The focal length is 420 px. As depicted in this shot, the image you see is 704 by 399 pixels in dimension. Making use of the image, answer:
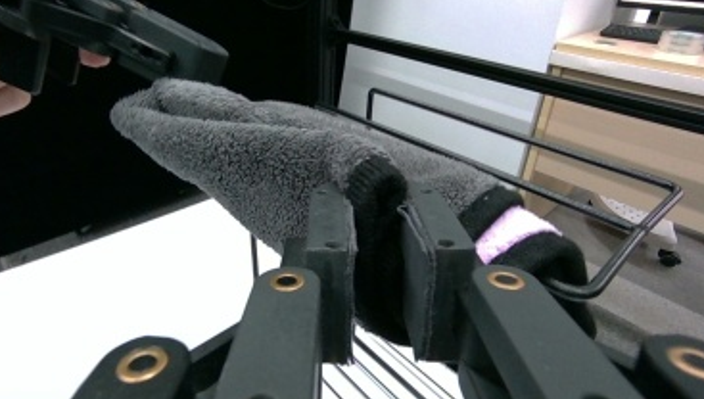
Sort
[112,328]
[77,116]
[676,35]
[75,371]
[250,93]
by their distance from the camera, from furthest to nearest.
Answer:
[250,93] → [77,116] → [676,35] → [112,328] → [75,371]

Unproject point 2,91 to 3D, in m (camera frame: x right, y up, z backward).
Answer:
(-0.161, 0.050, -0.183)

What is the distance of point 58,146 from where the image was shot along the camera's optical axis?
1.279 metres

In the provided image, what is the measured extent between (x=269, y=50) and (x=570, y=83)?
1.045 metres

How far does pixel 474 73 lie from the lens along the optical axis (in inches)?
43.62

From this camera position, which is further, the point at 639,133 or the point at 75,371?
the point at 639,133

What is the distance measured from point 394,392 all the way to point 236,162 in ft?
1.079

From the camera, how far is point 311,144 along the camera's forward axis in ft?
0.354

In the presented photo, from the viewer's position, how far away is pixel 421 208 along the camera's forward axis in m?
0.092

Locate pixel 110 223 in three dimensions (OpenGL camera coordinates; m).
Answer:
(-0.900, -0.089, -1.513)

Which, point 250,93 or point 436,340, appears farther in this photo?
point 250,93

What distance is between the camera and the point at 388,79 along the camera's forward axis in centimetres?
171.2

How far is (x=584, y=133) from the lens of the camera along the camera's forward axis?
1.290 meters

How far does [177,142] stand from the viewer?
0.488 ft

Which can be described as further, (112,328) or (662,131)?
(662,131)

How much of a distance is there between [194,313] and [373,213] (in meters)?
0.413

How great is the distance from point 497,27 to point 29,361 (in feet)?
4.585

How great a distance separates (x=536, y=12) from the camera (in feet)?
4.055

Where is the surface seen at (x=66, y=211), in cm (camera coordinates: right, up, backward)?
(-98.2, -4.3, -138.5)

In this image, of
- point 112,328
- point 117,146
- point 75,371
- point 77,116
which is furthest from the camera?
point 117,146

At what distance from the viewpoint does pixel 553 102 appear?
1.318 m

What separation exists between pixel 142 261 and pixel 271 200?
0.468 meters

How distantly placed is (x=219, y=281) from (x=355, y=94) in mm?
1497
